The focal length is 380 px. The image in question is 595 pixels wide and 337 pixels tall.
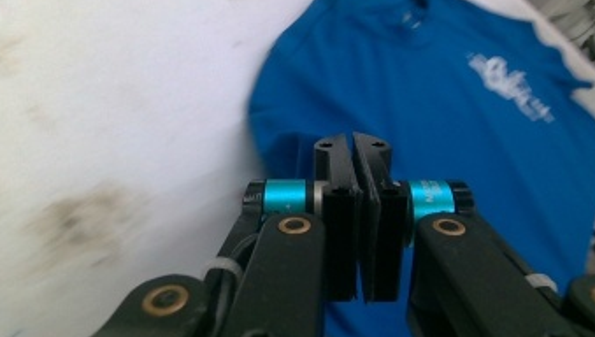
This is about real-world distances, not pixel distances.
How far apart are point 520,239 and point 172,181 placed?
0.195m

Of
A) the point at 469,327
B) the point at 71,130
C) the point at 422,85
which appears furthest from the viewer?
the point at 422,85

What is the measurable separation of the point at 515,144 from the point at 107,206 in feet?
0.886

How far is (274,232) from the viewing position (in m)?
0.073

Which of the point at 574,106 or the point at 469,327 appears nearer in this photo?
the point at 469,327

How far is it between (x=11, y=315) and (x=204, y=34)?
0.143 m

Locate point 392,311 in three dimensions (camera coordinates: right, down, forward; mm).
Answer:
(39, 59, 156)

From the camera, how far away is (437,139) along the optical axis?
23.4 centimetres

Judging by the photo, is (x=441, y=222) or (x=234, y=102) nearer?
(x=441, y=222)

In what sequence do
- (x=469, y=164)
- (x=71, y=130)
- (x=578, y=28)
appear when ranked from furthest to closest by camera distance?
(x=578, y=28) > (x=469, y=164) > (x=71, y=130)

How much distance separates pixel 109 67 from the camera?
15.9 centimetres

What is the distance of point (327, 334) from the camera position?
5.44 inches

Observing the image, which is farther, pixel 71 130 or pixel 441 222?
pixel 71 130

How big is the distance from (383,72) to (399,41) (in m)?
0.046

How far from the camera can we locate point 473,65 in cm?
31.5

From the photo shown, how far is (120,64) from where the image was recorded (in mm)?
162

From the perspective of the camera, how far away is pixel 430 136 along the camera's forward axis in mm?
232

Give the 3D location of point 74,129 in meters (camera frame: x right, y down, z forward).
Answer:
(-0.079, -0.014, 0.139)

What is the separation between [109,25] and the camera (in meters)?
0.171

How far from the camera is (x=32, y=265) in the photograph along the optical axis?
0.112 m

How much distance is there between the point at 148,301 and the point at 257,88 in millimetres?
141

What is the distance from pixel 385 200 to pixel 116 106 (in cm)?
11.7

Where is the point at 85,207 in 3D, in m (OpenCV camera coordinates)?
(-0.068, 0.013, 0.126)
